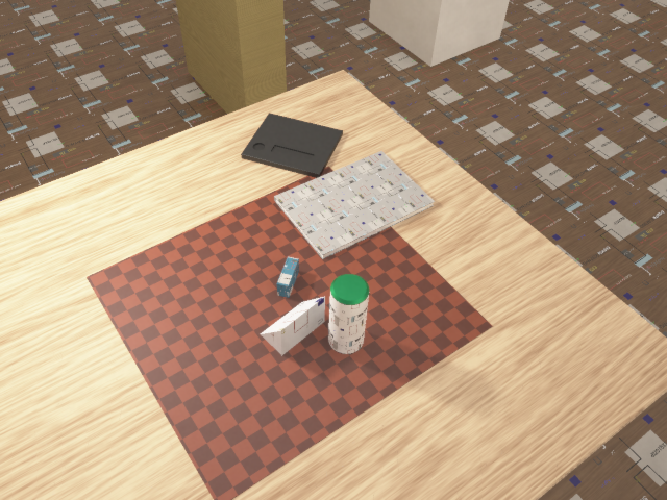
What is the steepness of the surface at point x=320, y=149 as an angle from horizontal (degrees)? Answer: roughly 0°
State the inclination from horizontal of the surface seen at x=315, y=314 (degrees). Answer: roughly 90°
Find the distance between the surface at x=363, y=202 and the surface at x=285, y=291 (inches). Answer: roughly 9.5 in
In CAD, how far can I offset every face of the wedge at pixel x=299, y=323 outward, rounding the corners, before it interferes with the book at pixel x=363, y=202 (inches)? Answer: roughly 3.7 in
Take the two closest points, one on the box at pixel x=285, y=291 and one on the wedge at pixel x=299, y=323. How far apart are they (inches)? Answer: roughly 0.8 in
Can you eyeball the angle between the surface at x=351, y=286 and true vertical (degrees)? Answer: roughly 90°
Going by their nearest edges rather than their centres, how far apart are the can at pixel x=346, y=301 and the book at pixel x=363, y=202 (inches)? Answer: roughly 5.4 in
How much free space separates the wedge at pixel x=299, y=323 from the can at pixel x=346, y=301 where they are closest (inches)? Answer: roughly 0.8 in
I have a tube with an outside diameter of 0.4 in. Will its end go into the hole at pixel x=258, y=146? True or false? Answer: true
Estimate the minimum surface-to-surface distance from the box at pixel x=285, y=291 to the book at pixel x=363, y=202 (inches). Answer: roughly 1.8 in
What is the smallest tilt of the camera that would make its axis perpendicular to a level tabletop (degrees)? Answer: roughly 40°
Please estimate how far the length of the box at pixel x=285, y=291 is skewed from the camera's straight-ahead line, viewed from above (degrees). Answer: roughly 13°
